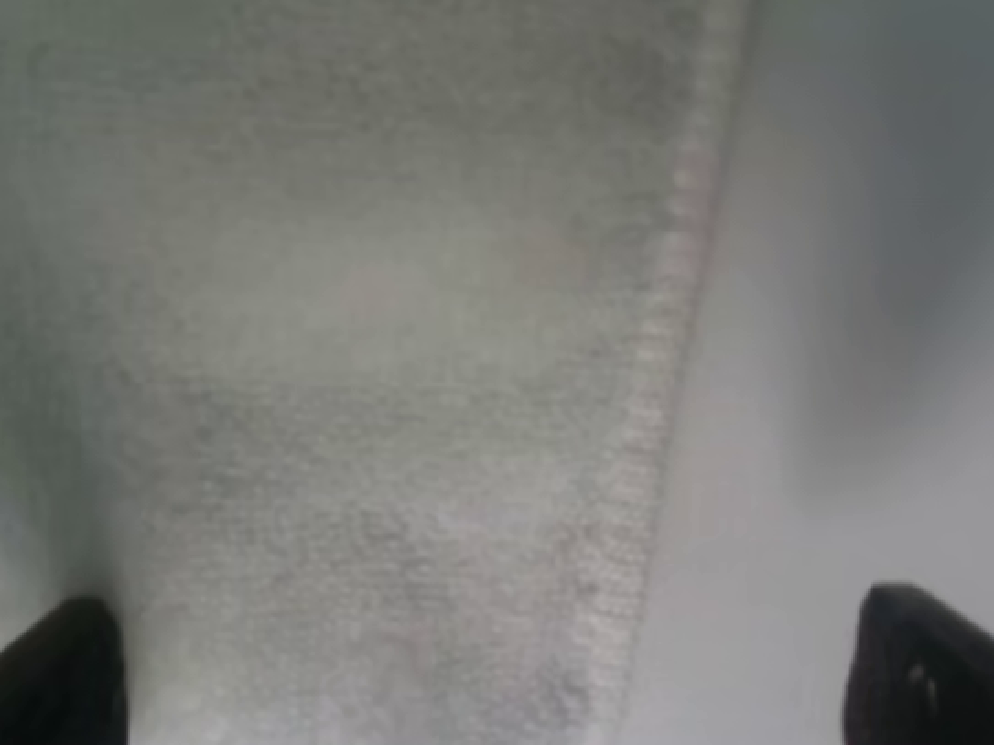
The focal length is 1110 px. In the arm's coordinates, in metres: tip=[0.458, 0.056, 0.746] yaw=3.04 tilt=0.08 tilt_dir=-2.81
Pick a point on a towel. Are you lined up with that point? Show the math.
Towel: at (275, 248)
Spot straight below the gripper: (463, 582)
Error right in the image ≈ -0.019 m
Error up in the image ≈ 0.042 m
Image right, in the arm's axes = (cos(yaw), sin(yaw)) = (cos(3.04), sin(3.04)) = (-0.995, 0.101)
Image up, in the arm's axes = (-sin(yaw), cos(yaw)) = (-0.101, -0.995)
Move = error right × image right + error up × image up = -0.019 × (-0.995, 0.101) + 0.042 × (-0.101, -0.995) = (0.015, -0.044) m
Goal = tip + move = (0.458, 0.056) + (0.015, -0.044) = (0.473, 0.012) m
Length of the move = √(0.015² + (-0.044)²) = 0.046 m
Lined up (within 0.02 m)? 0.046 ≥ 0.02, so no
